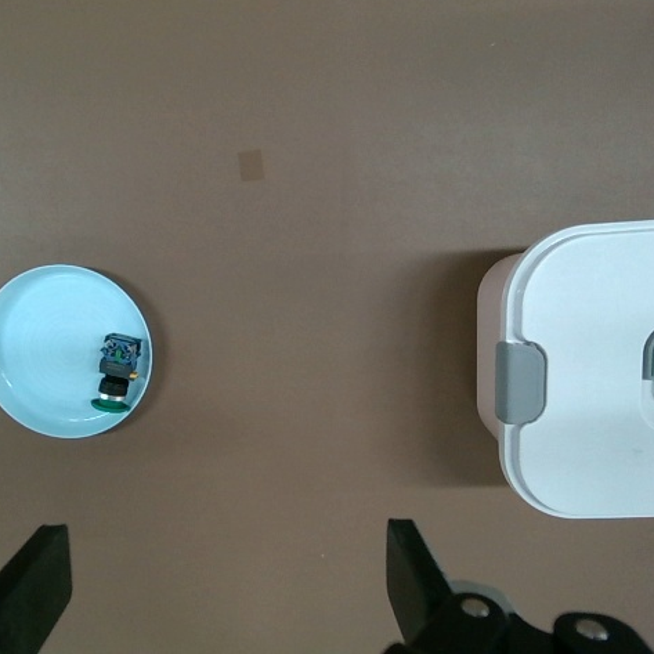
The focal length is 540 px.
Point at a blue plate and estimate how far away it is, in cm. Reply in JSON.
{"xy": [39, 356], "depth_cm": 57.3}
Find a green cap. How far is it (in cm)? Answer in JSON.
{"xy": [114, 371], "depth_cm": 54.8}
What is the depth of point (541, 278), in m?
0.404
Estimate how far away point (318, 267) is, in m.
0.558
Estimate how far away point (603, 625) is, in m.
0.094
